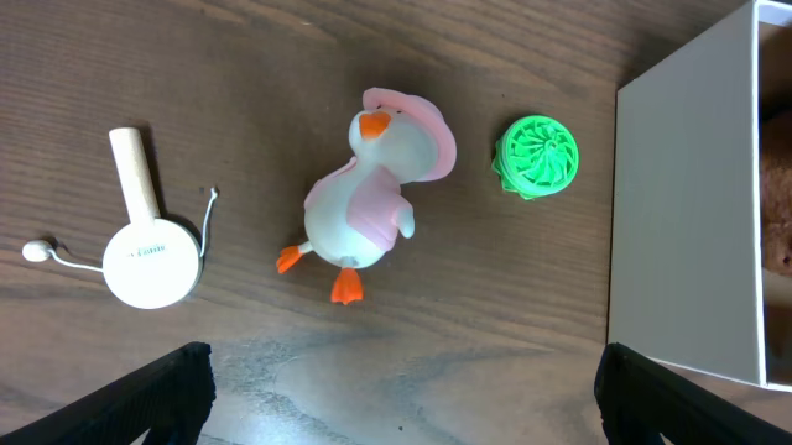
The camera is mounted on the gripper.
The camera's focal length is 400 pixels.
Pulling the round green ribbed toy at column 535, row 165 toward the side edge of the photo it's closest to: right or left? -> Right
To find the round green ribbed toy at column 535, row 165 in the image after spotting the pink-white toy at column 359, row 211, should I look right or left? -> Right
